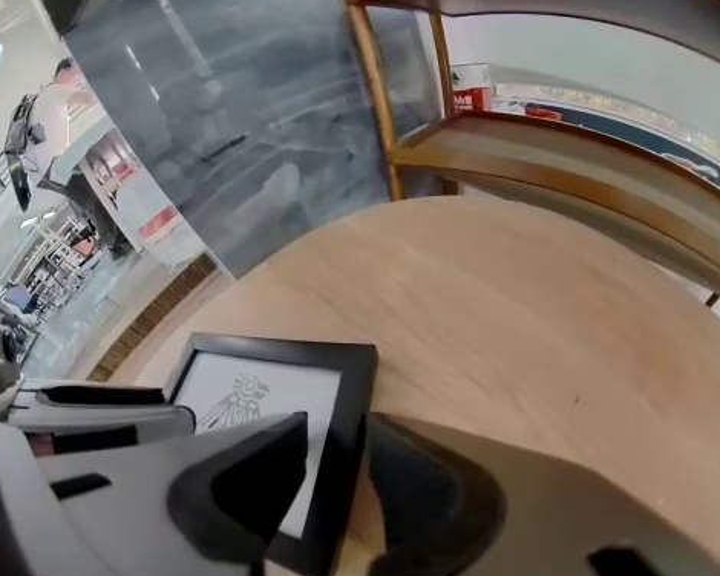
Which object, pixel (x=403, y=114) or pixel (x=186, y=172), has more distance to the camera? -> Probably pixel (x=403, y=114).
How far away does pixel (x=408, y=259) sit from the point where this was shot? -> 181mm.
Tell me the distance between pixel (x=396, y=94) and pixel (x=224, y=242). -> Roughly 339mm.
